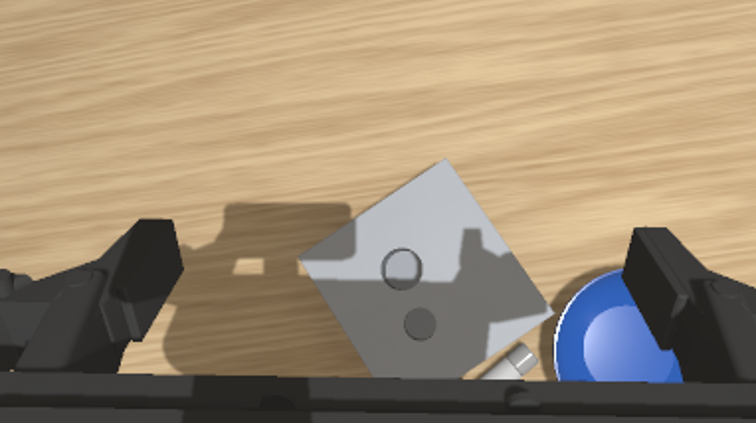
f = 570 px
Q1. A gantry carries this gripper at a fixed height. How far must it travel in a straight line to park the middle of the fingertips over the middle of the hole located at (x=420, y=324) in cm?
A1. 3

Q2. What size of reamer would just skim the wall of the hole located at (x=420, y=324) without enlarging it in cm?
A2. 2

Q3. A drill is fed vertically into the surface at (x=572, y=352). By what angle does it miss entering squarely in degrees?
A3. 31

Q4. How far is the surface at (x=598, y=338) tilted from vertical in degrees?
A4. 90

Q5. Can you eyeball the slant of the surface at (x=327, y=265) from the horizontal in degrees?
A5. 0

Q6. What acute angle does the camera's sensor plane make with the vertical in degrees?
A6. 79

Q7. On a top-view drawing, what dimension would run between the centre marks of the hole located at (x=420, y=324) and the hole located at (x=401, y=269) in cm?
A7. 3

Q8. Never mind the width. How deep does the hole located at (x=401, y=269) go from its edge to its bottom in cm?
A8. 2

